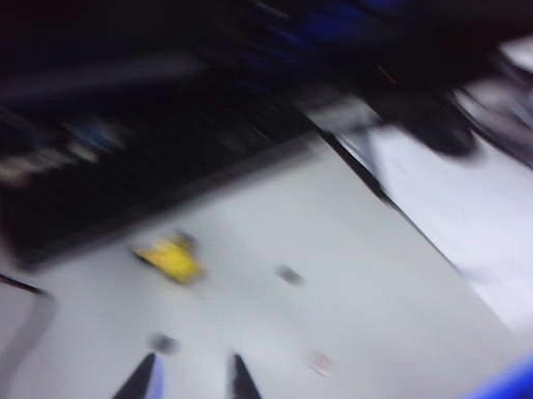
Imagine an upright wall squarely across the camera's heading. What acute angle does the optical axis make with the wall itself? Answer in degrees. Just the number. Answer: 53
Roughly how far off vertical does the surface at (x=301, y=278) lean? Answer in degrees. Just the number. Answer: 90
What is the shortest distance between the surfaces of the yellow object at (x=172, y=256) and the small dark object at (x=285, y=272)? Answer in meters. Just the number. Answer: 0.081
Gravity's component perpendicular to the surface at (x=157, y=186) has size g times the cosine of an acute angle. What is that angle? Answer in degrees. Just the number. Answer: 6
